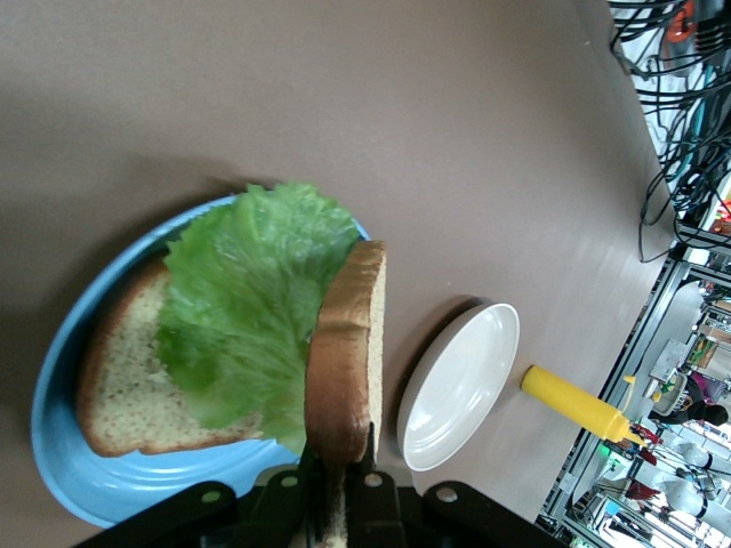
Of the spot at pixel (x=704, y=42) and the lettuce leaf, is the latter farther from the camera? No
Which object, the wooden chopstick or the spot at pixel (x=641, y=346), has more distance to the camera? I don't see any wooden chopstick in this image.
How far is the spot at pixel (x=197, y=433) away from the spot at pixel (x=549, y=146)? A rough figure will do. Best guess: 41 centimeters.
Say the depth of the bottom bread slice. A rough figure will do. It's roughly 20 centimeters from the lens.
